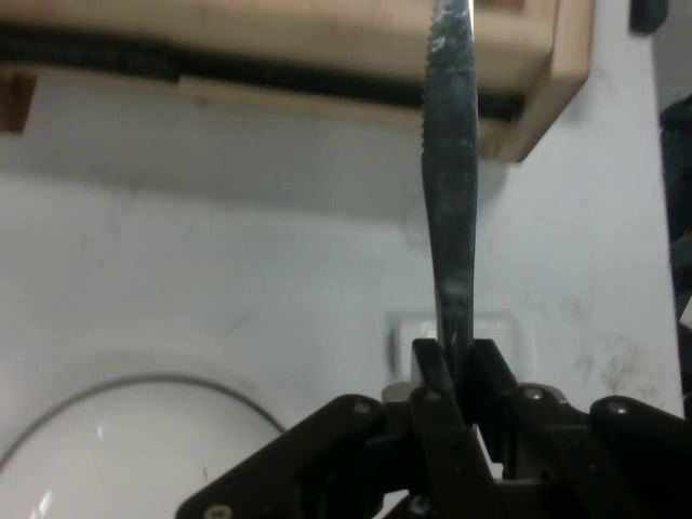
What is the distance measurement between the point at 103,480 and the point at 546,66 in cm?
30.5

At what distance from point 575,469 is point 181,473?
295 millimetres

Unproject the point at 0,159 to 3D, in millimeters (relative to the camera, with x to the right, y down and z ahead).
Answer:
(-208, -60, 397)

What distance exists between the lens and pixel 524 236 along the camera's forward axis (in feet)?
1.297

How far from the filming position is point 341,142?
406 mm

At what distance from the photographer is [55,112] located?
1.328 feet

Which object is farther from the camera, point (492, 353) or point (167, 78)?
point (167, 78)

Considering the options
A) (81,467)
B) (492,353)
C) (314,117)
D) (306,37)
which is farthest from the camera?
(314,117)

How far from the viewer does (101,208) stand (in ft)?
1.286

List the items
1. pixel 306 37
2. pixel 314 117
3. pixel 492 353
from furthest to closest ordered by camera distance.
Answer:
pixel 314 117 > pixel 306 37 > pixel 492 353

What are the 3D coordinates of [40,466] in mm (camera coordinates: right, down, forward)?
(-162, 110, 350)

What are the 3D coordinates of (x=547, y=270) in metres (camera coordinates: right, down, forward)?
(0.120, 0.007, 0.391)

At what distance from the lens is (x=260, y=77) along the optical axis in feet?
1.094

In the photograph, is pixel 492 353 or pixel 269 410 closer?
pixel 492 353

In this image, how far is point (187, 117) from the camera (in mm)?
407

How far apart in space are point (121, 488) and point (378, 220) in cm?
20.7

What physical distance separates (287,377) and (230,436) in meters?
0.044

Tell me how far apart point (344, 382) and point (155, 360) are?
10.8 cm

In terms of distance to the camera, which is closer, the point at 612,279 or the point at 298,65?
the point at 298,65

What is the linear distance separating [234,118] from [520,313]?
21.0 centimetres

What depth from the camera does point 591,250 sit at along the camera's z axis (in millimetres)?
394

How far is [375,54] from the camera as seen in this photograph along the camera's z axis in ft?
1.002

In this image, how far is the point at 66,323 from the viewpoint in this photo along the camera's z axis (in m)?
0.376
